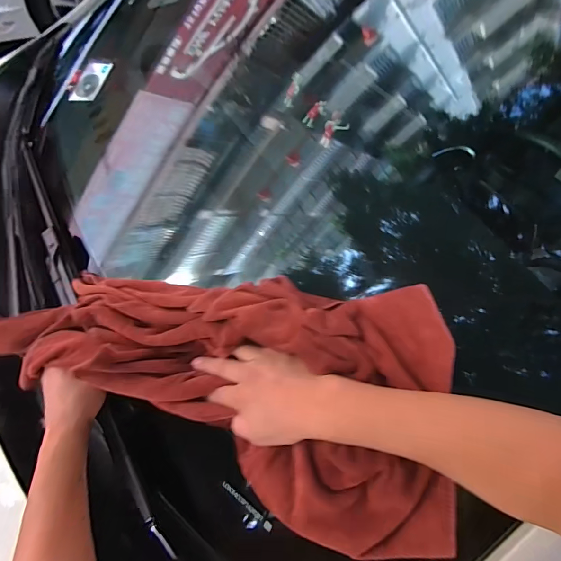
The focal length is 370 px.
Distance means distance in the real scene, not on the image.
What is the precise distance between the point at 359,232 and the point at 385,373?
2449mm

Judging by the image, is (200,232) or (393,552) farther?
(200,232)

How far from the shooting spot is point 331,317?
0.41 metres

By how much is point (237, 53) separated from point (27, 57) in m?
1.29

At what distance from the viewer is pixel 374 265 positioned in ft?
9.08

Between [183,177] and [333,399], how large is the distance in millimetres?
2097

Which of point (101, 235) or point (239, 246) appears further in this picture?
point (239, 246)

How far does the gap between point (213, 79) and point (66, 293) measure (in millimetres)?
1796

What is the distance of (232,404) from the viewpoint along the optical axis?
42.0 centimetres

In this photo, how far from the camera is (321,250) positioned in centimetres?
296.4

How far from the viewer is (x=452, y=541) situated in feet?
1.15

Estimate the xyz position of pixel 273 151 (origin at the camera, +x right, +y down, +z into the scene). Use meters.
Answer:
(-0.039, -0.912, 2.610)

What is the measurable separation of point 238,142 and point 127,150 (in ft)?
2.08

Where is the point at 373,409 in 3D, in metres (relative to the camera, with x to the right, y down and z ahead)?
(0.090, 0.123, 0.349)

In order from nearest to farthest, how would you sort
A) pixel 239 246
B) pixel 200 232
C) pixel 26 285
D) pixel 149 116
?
pixel 26 285 → pixel 149 116 → pixel 200 232 → pixel 239 246

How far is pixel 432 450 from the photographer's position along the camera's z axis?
12.79 inches

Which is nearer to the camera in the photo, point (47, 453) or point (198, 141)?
point (47, 453)

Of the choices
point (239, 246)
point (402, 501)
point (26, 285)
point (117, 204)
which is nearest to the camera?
point (402, 501)

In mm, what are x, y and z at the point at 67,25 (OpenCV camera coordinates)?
(-598, -728, 1104)

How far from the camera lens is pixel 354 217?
8.954ft

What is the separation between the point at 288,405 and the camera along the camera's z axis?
14.86 inches

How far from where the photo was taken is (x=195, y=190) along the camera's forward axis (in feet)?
7.56

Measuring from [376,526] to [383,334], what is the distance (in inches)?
7.58
